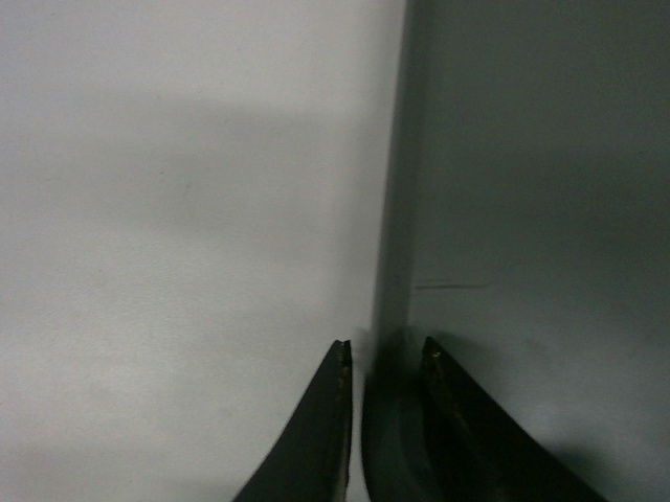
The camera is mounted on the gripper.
Input: Which is nearer to us in this shot, the surface at x=334, y=243 or the surface at x=472, y=441?
a: the surface at x=472, y=441
b: the surface at x=334, y=243
Output: a: the surface at x=472, y=441
Input: Depth to the surface at x=219, y=279, please.
a: 77 millimetres
b: 113 millimetres
Output: b: 113 millimetres
Input: The surface at x=607, y=244 is how far from the surface at x=472, y=441?
a: 67 millimetres
b: 43 millimetres
Output: a: 67 millimetres
Input: Checking: how far is the surface at x=607, y=244 from my camera right now?
a: 106 millimetres
b: 171 millimetres
Output: a: 106 millimetres
